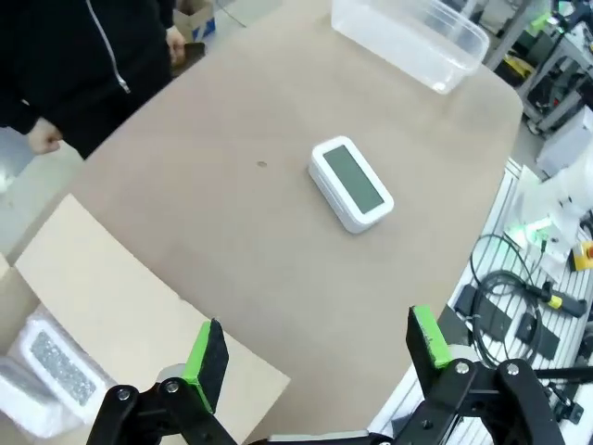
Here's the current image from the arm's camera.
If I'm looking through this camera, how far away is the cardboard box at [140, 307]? It's roughly 30 cm from the lens.
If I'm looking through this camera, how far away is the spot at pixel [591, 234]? It's roughly 72 cm from the lens.
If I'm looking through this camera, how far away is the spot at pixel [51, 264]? It's roughly 30 cm from the lens.
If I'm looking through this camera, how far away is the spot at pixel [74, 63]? It's roughly 38 cm from the lens.
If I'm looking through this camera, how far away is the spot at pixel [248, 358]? It's roughly 29 cm from the lens.
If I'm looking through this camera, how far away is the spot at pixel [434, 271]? It's roughly 45 cm from the lens.
